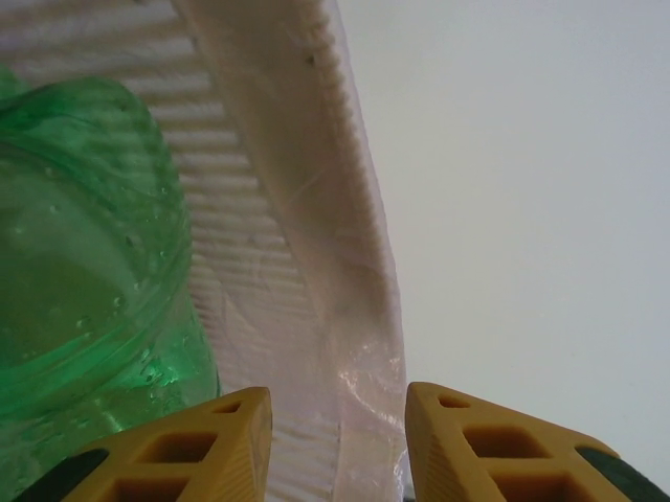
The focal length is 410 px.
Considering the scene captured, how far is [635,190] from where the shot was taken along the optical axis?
0.303 meters

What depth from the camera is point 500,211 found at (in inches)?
13.76

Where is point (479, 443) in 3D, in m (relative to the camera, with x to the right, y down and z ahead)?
(0.026, 0.034, 0.071)

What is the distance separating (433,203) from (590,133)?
122 millimetres

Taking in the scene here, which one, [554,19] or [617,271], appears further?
[617,271]

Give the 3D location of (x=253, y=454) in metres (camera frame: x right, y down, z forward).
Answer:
(-0.014, 0.038, 0.077)

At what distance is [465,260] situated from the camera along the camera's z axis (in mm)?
376

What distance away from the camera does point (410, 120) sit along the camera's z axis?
309mm

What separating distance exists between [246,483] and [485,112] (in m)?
0.305

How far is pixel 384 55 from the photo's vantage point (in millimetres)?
282

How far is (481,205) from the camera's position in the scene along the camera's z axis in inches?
13.66

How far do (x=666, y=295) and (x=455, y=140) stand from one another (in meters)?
0.227

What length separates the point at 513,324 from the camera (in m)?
0.416

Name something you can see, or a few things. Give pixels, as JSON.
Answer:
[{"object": "green bottle", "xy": [85, 263]}]

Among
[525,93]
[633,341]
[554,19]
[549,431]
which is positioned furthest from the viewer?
[633,341]

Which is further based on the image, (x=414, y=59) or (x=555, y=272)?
(x=555, y=272)

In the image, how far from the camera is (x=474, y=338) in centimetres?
42.9

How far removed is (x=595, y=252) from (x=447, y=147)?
16.0 centimetres
